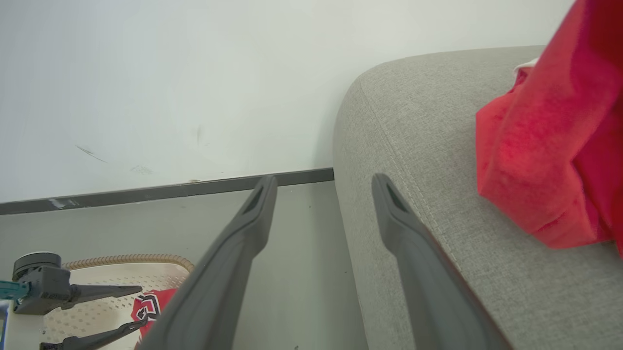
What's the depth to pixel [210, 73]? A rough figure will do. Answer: 42 centimeters
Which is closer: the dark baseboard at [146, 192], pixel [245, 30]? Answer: pixel [245, 30]
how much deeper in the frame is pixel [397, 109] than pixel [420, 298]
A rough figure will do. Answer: 19 centimeters
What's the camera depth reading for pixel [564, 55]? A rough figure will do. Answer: 9 centimeters
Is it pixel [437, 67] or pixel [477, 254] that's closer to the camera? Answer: pixel [477, 254]
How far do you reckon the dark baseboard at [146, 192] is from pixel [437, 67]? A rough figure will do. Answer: 69 centimeters
